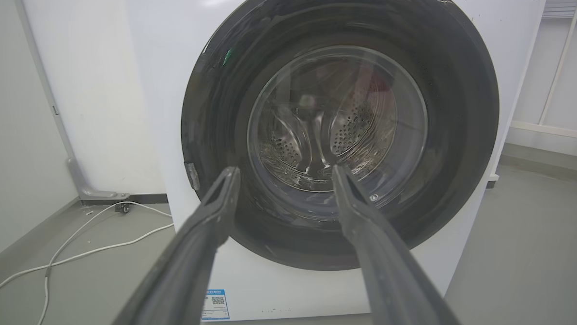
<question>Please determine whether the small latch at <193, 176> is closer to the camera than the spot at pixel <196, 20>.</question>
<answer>no</answer>
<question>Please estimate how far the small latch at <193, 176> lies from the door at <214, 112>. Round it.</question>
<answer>11 centimetres</answer>
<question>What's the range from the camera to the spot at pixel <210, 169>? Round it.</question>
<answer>38 centimetres</answer>
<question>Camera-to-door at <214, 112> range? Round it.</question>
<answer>36 centimetres</answer>
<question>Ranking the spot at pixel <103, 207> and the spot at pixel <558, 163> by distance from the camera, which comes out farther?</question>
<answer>the spot at pixel <558, 163></answer>
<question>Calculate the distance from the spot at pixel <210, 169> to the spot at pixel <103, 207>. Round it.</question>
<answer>102 centimetres</answer>
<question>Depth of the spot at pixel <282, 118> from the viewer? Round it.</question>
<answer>43 centimetres</answer>
